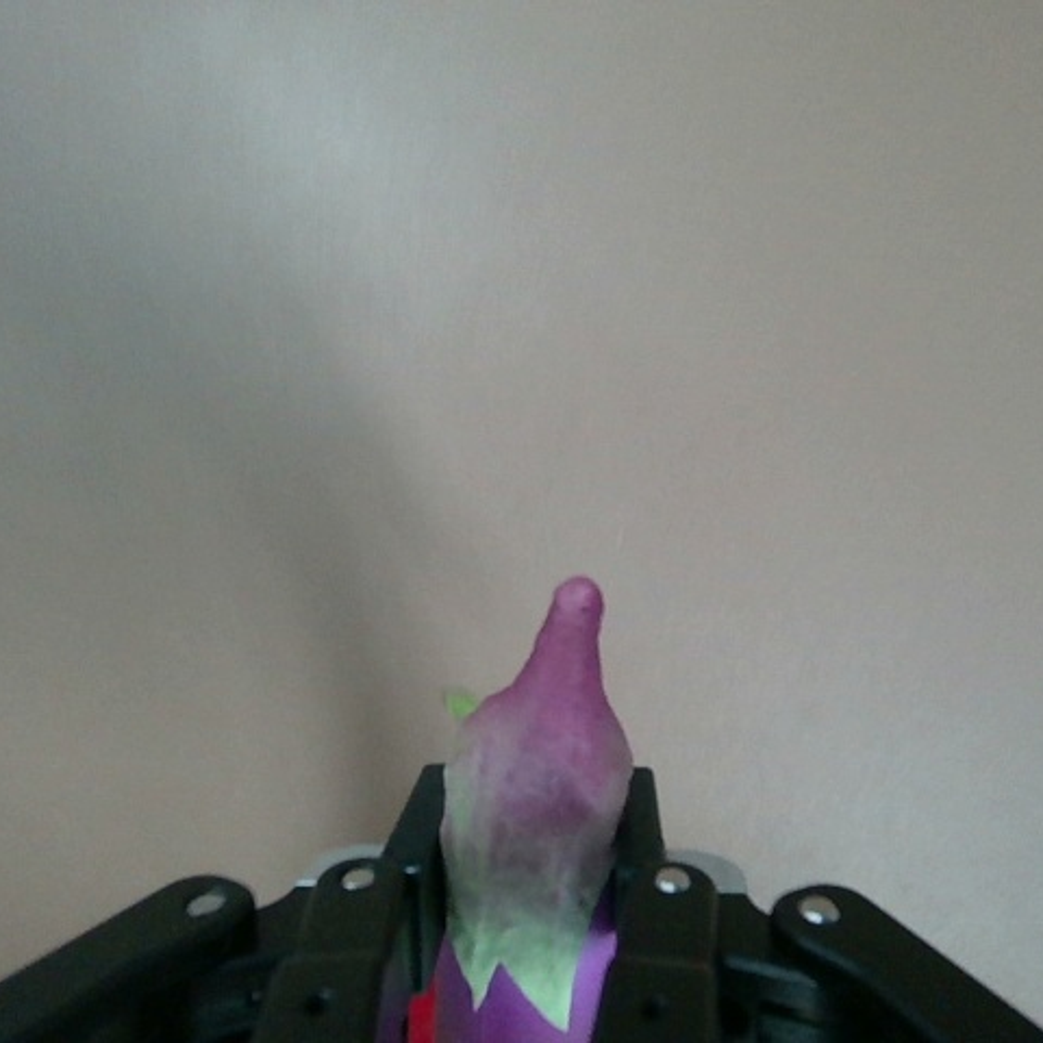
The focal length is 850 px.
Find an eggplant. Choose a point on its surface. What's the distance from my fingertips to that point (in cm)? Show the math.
Where the fingertips would meet: at (536, 849), depth ≈ 16.4 cm
Eggplant: at (539, 824), depth ≈ 12.8 cm
Ahead = object depth - fingertip depth = 12.8 - 16.4 = -3.6 cm
Right of the fingertips ≈ 0.3 cm
Down from the fingertips ≈ -1.8 cm
Straight-line distance = √(ahead² + right² + down²) = √((-3.6)² + 0.3² + (-1.8)²) = 4.0 cm
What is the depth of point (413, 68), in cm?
31.5
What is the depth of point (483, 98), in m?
0.316
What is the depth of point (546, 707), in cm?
13.4
